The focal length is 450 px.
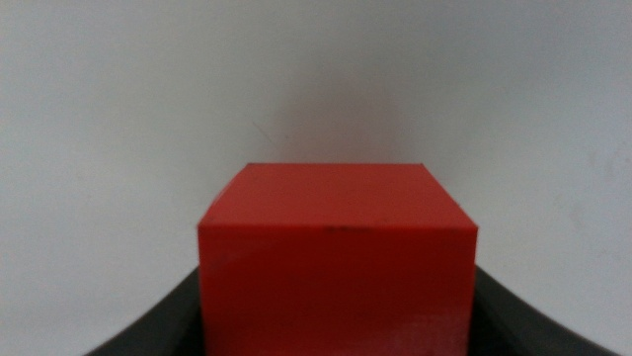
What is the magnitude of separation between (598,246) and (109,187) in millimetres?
156

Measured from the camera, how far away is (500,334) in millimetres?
90

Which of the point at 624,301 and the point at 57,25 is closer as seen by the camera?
the point at 57,25

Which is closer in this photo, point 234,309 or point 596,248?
point 234,309

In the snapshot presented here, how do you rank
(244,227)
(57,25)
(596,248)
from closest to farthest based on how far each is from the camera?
1. (244,227)
2. (57,25)
3. (596,248)

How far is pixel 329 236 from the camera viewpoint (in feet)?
0.268

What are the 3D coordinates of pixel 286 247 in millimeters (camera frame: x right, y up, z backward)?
(-4, -12, -82)

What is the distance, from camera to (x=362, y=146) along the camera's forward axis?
0.448 feet

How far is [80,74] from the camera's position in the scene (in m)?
0.125

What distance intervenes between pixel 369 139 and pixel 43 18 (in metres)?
0.097

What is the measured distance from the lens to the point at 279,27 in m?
0.128

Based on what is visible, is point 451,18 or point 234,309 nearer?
point 234,309

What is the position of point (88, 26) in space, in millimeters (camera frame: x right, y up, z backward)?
(-61, 42, -123)

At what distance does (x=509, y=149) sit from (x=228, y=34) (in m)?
0.091

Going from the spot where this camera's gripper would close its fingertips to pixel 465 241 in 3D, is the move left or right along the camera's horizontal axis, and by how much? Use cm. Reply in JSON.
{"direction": "right", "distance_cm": 2.4}

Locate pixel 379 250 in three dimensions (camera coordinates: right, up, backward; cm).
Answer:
(1.3, -1.3, -8.3)

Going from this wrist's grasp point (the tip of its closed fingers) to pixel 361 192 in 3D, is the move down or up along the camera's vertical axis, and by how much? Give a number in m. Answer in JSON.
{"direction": "up", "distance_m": 0.029}

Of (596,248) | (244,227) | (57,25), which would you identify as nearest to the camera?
(244,227)

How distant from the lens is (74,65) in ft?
0.409

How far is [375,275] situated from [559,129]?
3.53 inches

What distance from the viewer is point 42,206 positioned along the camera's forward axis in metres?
0.132

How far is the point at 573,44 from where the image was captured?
0.132 m

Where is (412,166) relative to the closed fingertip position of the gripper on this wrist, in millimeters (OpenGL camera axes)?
(23, 36, -12)

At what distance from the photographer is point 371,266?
84 millimetres

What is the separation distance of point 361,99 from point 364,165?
2.1cm

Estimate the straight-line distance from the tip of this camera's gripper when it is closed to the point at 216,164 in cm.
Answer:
5.3

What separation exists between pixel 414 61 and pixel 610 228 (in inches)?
3.37
